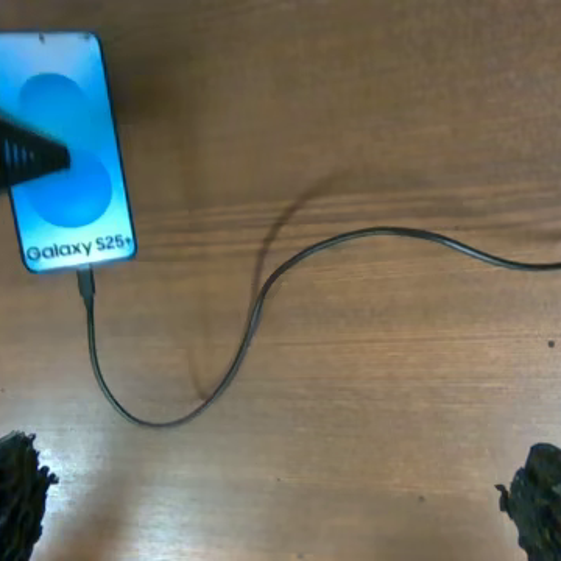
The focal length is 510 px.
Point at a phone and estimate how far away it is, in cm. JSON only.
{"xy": [44, 64], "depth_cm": 33.9}
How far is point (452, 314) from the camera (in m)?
0.340
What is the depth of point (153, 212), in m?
0.405
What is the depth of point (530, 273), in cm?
32.4
